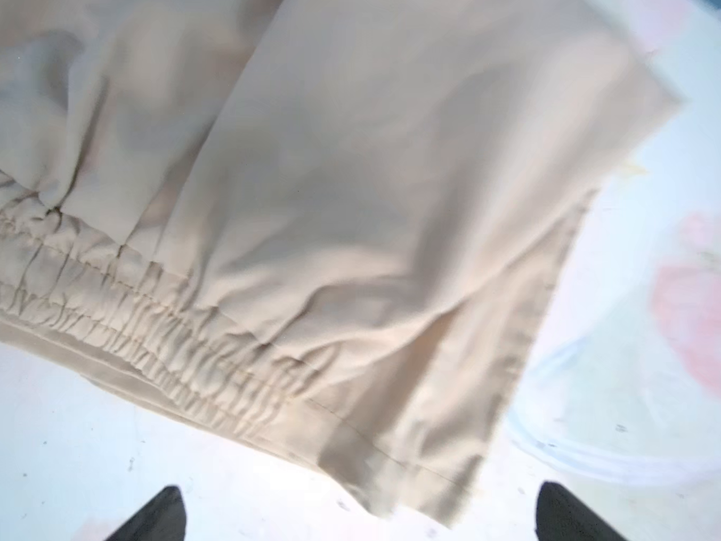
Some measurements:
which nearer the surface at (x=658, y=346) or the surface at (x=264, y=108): the surface at (x=264, y=108)
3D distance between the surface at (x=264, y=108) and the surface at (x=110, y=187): 6.0 cm
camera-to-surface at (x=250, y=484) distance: 18.4 cm
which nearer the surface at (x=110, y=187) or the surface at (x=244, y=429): the surface at (x=110, y=187)
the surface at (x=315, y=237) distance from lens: 14.8 cm
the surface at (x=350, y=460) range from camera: 18.5 cm
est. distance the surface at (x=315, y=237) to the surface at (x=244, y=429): 8.5 cm
